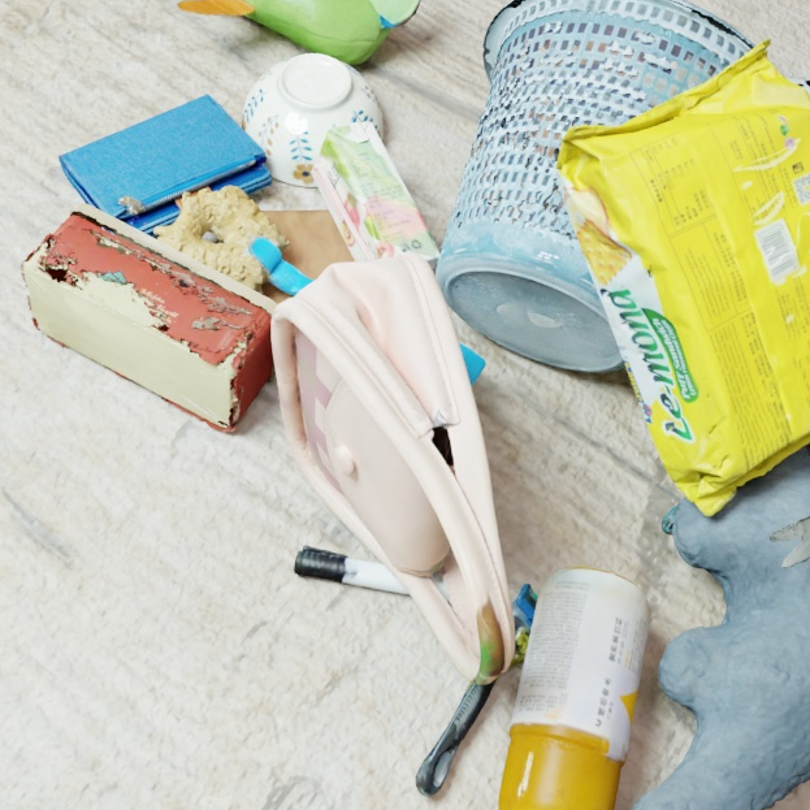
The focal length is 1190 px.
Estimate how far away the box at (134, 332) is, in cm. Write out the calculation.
Opposite edges: (33, 251), (270, 377)
Real span across the view ~ 17.9 cm
Apparent span = sqrt((270 - 33)**2 + (377 - 251)**2) = 268 px
Depth = focal length * real span / apparent span = 1190 * 17.9 / 268 = 79.5 cm
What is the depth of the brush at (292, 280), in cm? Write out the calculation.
Opposite edges: (167, 219), (484, 368)
Real span across the view ~ 24.2 cm
Apparent span = sqrt((484 - 167)**2 + (368 - 219)**2) = 350 px
Depth = focal length * real span / apparent span = 1190 * 24.2 / 350 = 82.3 cm
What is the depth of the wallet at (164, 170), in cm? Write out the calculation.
Opposite edges: (85, 201), (247, 135)
Real span across the view ~ 13.2 cm
Apparent span = sqrt((247 - 85)**2 + (201 - 135)**2) = 175 px
Depth = focal length * real span / apparent span = 1190 * 13.2 / 175 = 89.8 cm
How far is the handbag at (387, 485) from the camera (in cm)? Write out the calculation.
Opposite edges: (382, 258), (475, 681)
Real span across the view ~ 25.1 cm
Apparent span = sqrt((475 - 382)**2 + (681 - 258)**2) = 433 px
Depth = focal length * real span / apparent span = 1190 * 25.1 / 433 = 69.0 cm
